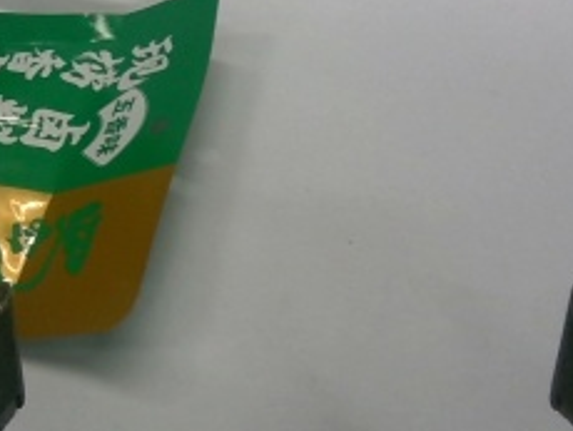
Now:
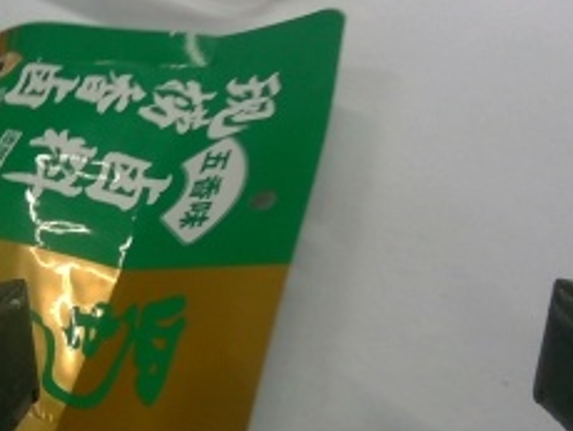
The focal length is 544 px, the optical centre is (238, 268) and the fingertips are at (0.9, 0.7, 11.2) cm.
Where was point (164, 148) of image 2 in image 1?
[83, 102]
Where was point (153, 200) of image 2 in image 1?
[76, 141]
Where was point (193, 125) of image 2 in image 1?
[106, 84]
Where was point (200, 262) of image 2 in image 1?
[112, 176]
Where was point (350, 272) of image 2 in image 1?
[235, 182]
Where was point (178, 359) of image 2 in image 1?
[95, 243]
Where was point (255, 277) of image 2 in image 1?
[151, 178]
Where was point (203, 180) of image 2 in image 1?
[114, 121]
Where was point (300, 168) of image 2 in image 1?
[186, 100]
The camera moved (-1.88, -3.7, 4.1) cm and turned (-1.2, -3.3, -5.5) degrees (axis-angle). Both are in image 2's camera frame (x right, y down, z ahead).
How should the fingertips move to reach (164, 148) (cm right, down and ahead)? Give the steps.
Match in image 1: (83, 102)
Lens distortion: small
With the camera's turn undone = (83, 102) rotated by (1.2, 3.3, 5.5) degrees = (132, 79)
Parallax in y = 79 - 148 = -69 px
Pixels from centre = 79 - 268 = -189 px
Depth = (focal length · move down - pixels from centre · move ahead) / parallax = (544 · (-3.7) - (-189) · 4.1) / (-69) = (-2012.8 - (-774.9)) / (-69) = -1237.9 / (-69) = 17.9 cm
Right of the camera = (x - centre x) · depth / focal length = (164 - 238) · 17.9 / 544 = -2.4 cm
Down from the camera = (y - centre y) · depth / focal length = (148 - 268) · 17.9 / 544 = -3.9 cm
From the fingertips = (right, down, depth) - fingertips = (-2.4, -3.9, 17.9) - (0.9, 0.7, 11.2) = (-3.3, -4.6, 6.7) cm
Between the fingers? no
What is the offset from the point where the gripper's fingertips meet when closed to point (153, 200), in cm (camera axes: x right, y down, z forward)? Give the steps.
Match in image 1: (76, 141)
Lens distortion: small
With the camera's turn undone = (76, 141) rotated by (1.2, 3.3, 5.5) degrees = (122, 118)
Parallax in y = 118 - 200 = -82 px
Pixels from centre = 118 - 268 = -150 px
Depth = (focal length · move down - pixels from centre · move ahead) / parallax = (544 · (-3.7) - (-150) · 4.1) / (-82) = (-2012.8 - (-615)) / (-82) = -1397.8 / (-82) = 17.0 cm
Right of the camera = (x - centre x) · depth / focal length = (153 - 238) · 17.0 / 544 = -2.7 cm
Down from the camera = (y - centre y) · depth / focal length = (200 - 268) · 17.0 / 544 = -2.1 cm
From the fingertips = (right, down, depth) - fingertips = (-2.7, -2.1, 17.0) - (0.9, 0.7, 11.2) = (-3.6, -2.8, 5.8) cm
Between the fingers? no
